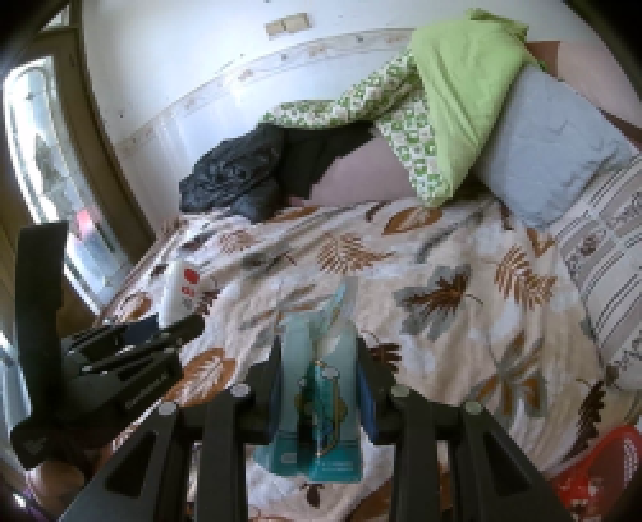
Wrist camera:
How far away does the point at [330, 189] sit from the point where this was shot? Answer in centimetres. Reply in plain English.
The picture puts the point at [330, 189] at a depth of 70.5 centimetres.
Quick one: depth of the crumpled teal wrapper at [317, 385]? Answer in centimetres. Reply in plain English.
The crumpled teal wrapper at [317, 385] has a depth from the camera of 9.1 centimetres.
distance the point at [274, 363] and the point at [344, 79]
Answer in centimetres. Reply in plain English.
A straight line from the point at [274, 363] to the point at [344, 79] would be 99.7 centimetres long.
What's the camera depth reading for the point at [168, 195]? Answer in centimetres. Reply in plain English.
Looking through the camera, the point at [168, 195] is about 109.8 centimetres away.
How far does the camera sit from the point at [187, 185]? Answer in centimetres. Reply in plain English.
The point at [187, 185] lies at roughly 86.5 centimetres from the camera.
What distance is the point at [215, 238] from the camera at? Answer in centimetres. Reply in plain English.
The picture puts the point at [215, 238] at a depth of 71.7 centimetres.
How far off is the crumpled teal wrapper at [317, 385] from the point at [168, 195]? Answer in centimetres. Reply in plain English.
Taking depth into account, the point at [168, 195] and the crumpled teal wrapper at [317, 385] are 136.7 centimetres apart.
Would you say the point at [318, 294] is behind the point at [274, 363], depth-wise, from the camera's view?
yep
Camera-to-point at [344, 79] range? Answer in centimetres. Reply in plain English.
The picture puts the point at [344, 79] at a depth of 70.4 centimetres.
